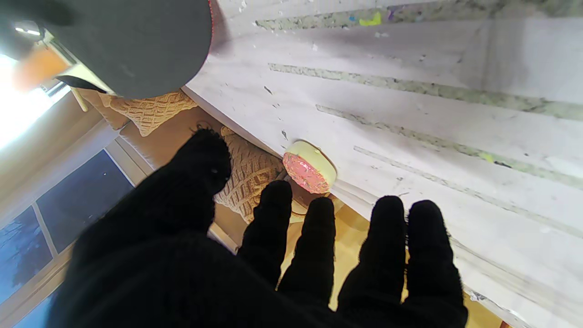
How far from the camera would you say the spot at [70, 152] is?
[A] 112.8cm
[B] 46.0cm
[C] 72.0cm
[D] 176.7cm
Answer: C
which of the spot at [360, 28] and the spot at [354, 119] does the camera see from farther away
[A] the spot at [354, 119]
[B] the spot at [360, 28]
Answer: A
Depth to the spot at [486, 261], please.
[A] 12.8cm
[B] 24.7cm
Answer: B
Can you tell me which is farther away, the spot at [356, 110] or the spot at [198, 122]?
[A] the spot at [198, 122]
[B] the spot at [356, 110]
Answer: A
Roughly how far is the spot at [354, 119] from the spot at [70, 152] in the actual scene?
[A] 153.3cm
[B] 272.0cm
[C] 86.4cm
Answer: C
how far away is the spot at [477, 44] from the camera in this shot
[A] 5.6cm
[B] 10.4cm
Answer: B
